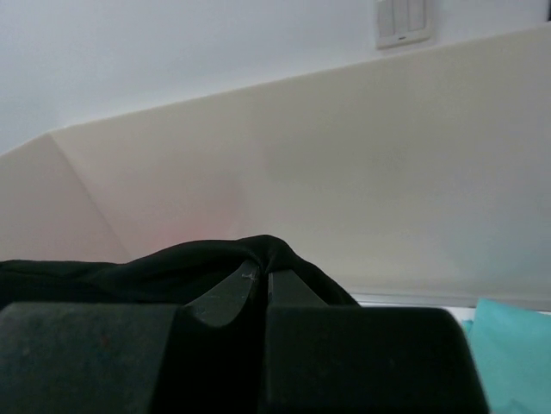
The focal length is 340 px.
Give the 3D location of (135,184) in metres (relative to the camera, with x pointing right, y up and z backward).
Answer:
(-0.377, 0.052, -0.860)

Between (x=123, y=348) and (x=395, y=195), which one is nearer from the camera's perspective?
(x=123, y=348)

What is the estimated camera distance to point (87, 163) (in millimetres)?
870

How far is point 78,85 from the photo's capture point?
773 millimetres

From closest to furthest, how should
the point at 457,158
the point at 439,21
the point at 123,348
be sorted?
the point at 123,348
the point at 439,21
the point at 457,158

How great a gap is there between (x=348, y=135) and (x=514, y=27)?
0.289m

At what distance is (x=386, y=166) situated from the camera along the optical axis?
2.083ft

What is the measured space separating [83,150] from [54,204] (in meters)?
0.162

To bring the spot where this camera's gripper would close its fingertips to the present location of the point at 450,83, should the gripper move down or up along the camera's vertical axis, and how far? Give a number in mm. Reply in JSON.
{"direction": "up", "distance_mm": 208}

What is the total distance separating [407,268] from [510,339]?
0.751 feet

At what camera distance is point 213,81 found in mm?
675

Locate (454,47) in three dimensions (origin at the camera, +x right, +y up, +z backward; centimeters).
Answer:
(25.3, 23.2, -49.5)

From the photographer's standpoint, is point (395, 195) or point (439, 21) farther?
point (395, 195)

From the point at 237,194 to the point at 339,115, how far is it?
0.307 metres

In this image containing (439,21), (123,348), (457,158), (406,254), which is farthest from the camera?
(406,254)

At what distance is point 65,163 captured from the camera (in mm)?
895

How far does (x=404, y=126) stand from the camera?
0.581 metres

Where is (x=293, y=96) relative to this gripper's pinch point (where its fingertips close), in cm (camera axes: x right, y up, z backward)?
(2.4, 21.4, -45.8)

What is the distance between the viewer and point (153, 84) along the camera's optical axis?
0.718 m

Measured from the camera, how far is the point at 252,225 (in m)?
0.830

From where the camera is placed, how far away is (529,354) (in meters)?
0.594

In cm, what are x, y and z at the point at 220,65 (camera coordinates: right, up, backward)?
(-12.1, 26.9, -65.5)

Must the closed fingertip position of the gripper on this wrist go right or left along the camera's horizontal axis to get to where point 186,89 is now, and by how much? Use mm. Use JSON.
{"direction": "left", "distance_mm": 196}

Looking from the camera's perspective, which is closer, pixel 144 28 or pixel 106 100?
pixel 144 28

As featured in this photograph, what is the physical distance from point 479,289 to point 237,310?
824 mm

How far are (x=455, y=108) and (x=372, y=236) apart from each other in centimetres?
31.5

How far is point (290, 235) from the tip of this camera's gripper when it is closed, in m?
0.665
